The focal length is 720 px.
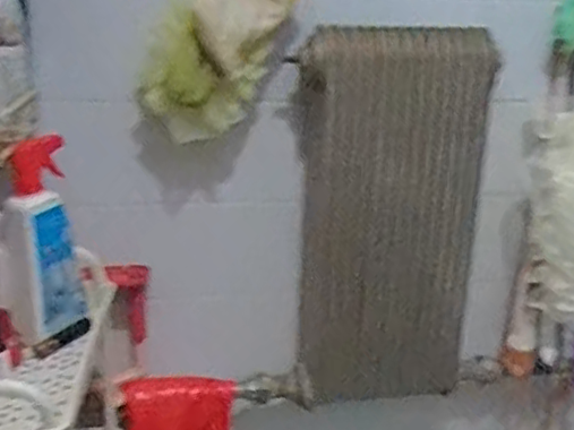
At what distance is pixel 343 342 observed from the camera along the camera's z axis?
109.3 centimetres

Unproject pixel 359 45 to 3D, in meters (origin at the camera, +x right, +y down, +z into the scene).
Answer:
(0.094, -0.219, 0.925)

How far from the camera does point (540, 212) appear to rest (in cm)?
107.2

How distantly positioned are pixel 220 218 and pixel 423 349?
375 millimetres

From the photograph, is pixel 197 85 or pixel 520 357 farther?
pixel 520 357

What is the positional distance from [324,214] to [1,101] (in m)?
0.45

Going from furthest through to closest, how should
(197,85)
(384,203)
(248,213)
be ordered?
(248,213) > (384,203) > (197,85)

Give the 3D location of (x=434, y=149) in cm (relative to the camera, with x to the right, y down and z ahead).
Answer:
(20.1, -8.9, 97.8)

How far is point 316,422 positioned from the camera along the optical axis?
1141mm

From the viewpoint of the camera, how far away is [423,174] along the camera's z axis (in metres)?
0.99

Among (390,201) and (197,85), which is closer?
(197,85)

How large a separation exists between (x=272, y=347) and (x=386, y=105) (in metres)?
0.46

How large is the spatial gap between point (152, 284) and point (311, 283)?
0.24 meters

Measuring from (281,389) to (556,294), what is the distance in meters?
0.45

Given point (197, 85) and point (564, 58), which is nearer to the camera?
point (197, 85)

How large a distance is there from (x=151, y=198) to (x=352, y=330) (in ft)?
1.18

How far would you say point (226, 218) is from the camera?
1096 mm

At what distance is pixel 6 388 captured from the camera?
2.086 feet

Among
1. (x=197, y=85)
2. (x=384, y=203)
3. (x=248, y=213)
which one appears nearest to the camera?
(x=197, y=85)

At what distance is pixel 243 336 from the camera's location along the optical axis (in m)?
1.17

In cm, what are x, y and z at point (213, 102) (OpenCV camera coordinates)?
(-9.6, -14.7, 93.7)

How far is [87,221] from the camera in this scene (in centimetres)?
94.3

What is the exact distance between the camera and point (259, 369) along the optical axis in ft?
3.85
